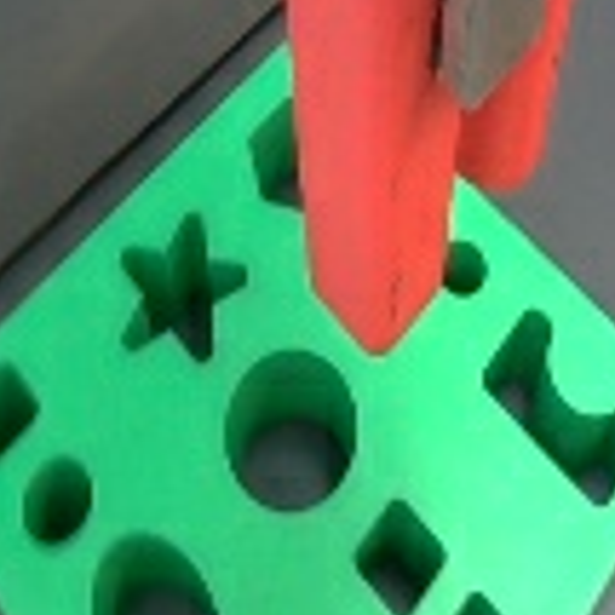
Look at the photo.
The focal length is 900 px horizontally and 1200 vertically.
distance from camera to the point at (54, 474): 36.8 cm
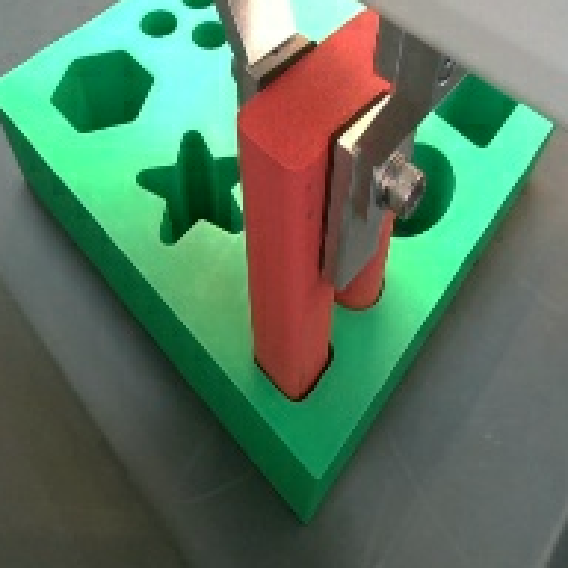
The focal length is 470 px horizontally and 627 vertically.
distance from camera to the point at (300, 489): 18.3 cm
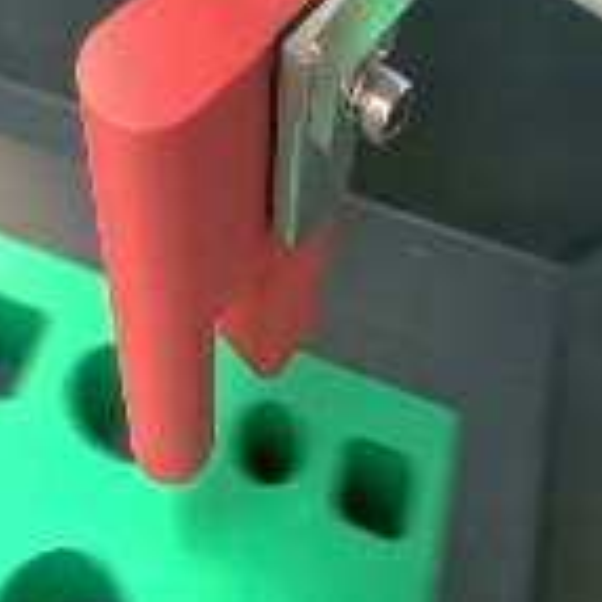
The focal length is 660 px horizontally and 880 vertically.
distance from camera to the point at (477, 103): 32.6 cm
